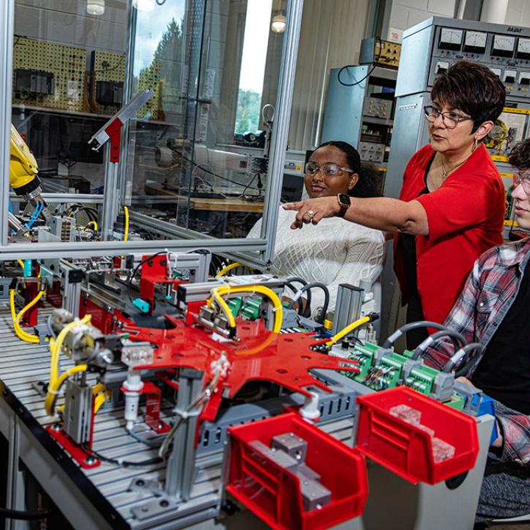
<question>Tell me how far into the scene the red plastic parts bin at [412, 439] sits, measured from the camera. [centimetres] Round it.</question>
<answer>The red plastic parts bin at [412, 439] sits about 93 cm away.</answer>
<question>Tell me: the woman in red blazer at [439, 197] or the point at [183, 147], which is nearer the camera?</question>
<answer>The woman in red blazer at [439, 197] is closer to the camera.</answer>
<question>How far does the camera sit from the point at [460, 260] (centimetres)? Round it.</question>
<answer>Looks like 191 cm.</answer>
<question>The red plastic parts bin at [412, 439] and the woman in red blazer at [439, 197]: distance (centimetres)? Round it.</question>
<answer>roughly 99 cm</answer>
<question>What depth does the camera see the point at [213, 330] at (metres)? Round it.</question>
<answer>It's 1.20 m away.</answer>
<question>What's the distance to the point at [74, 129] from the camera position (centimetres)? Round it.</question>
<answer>258 cm, roughly.</answer>
